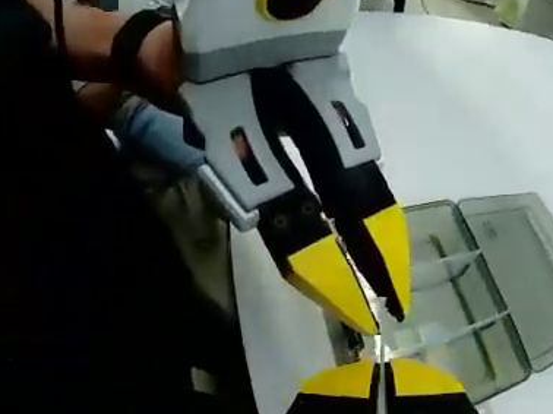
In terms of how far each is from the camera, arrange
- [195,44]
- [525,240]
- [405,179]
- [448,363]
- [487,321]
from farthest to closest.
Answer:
1. [405,179]
2. [525,240]
3. [448,363]
4. [487,321]
5. [195,44]

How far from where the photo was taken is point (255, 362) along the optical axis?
223mm

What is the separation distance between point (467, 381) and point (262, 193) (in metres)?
0.21

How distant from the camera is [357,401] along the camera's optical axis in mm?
73

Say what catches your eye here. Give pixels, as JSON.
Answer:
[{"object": "divider", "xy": [382, 348]}]

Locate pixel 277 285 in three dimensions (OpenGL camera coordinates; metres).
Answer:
(-0.001, -0.066, -0.259)

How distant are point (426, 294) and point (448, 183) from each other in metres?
0.14

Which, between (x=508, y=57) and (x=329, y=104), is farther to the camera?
(x=508, y=57)

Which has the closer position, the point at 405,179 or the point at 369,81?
the point at 405,179

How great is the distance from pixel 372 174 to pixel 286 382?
0.560ft

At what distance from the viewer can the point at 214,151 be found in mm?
120

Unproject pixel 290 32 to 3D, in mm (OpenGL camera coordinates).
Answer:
(1, 72, -115)

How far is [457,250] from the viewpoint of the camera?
232 millimetres

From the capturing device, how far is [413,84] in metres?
0.43

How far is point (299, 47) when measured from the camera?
0.416 ft

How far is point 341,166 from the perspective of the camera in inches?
5.13

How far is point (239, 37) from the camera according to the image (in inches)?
4.17

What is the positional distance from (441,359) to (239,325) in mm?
167
